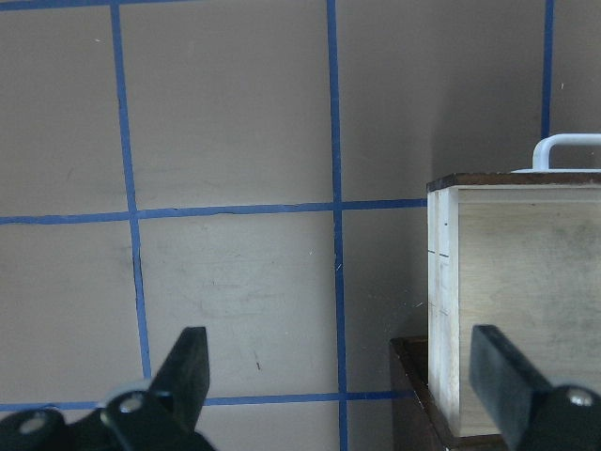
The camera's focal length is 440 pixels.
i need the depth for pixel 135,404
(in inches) Approximately 3.8in.
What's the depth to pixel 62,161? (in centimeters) Around 50.5cm.
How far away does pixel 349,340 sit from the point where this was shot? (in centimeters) Around 53.3cm.
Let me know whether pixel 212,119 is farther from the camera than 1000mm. No.
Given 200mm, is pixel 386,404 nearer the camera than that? No.
